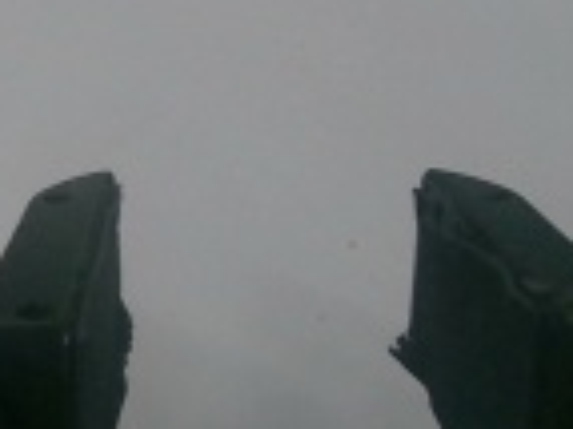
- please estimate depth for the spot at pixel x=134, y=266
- 0.163 m
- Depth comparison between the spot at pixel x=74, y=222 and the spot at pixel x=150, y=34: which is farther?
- the spot at pixel x=150, y=34
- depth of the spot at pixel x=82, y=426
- 0.071 m
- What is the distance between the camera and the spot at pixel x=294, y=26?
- 0.217 m
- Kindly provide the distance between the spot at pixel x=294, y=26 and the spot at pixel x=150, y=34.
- 0.036 m
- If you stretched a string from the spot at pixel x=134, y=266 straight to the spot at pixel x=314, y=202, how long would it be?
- 0.041 m
